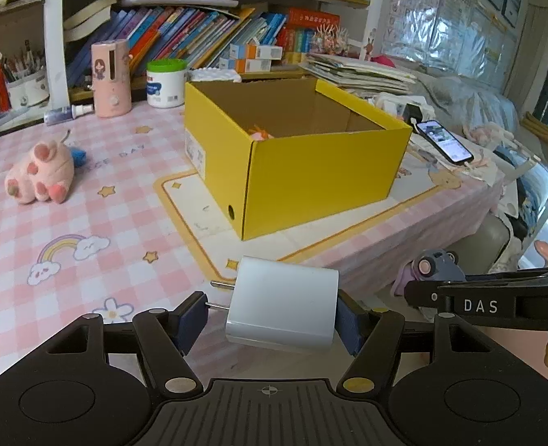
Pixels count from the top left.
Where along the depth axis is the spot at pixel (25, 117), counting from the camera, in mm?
Approximately 552 mm
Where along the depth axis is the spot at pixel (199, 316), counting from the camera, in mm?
Approximately 126 mm
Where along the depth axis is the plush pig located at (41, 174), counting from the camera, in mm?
Approximately 305 mm
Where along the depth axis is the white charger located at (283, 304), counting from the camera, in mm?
Approximately 133 mm
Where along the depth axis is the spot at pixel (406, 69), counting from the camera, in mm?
Approximately 1290 mm
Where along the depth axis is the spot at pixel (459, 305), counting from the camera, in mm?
Approximately 139 mm
